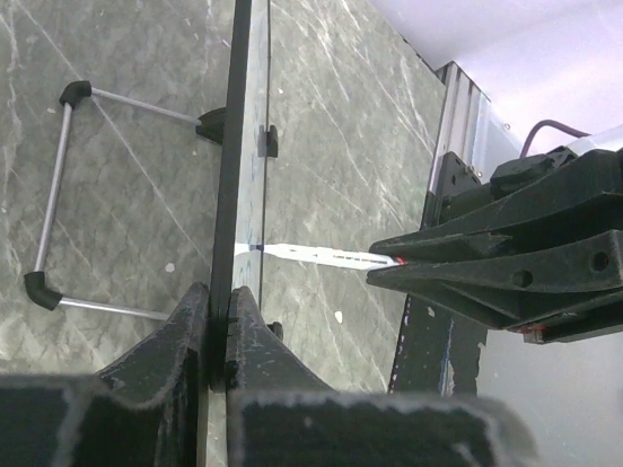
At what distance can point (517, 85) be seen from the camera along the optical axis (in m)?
0.76

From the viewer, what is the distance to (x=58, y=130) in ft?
0.98

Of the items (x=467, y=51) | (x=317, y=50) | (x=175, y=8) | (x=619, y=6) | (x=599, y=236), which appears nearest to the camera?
(x=599, y=236)

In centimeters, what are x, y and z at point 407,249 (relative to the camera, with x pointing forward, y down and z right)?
(27.3, 0.9, 5.1)

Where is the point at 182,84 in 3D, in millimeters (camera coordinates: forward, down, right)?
(384, -121, -105)

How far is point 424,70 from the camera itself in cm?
68.3

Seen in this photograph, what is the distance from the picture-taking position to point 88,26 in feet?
1.11

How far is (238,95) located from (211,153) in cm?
24.0

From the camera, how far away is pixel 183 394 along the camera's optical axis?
0.225 ft

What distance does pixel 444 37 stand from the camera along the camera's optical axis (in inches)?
28.44

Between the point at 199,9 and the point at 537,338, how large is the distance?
1.211 feet

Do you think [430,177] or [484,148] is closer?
[430,177]

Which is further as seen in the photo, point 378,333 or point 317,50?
point 317,50

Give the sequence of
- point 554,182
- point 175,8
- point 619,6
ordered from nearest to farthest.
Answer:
1. point 554,182
2. point 175,8
3. point 619,6

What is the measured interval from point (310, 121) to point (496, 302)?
0.910ft

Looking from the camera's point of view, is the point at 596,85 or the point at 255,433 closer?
the point at 255,433

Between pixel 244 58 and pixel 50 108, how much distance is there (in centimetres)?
21.0

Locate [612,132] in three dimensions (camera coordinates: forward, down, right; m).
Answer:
(0.489, -0.093, 0.274)

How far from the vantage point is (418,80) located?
25.98 inches

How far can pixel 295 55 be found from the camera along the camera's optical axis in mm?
498

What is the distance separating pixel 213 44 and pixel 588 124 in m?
0.61

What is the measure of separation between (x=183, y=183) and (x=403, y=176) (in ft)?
0.93

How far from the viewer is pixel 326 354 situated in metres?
0.40
